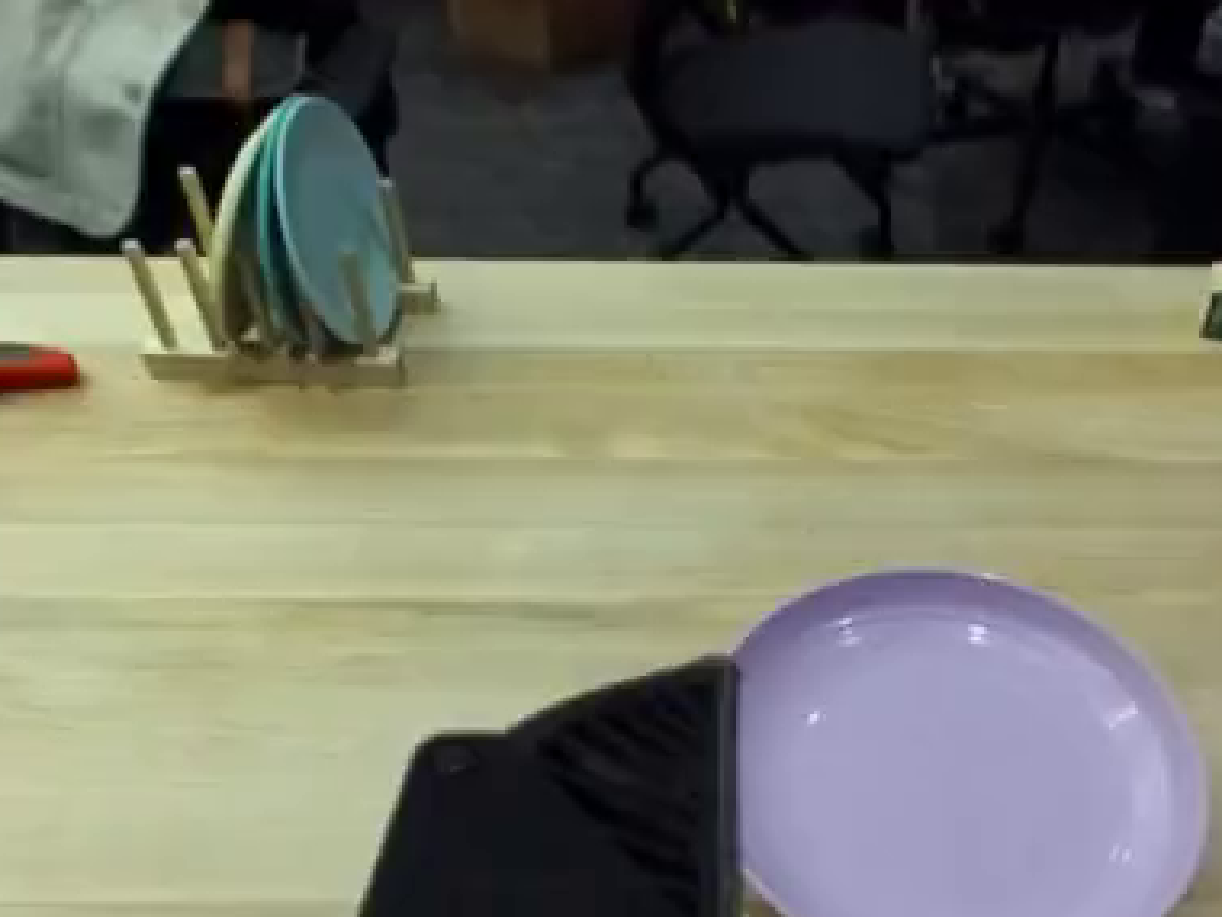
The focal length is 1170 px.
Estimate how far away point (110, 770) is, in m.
0.428
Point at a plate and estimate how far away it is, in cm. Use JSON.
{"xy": [323, 191], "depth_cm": 55.6}
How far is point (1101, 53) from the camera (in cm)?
295.4
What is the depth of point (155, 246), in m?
1.255
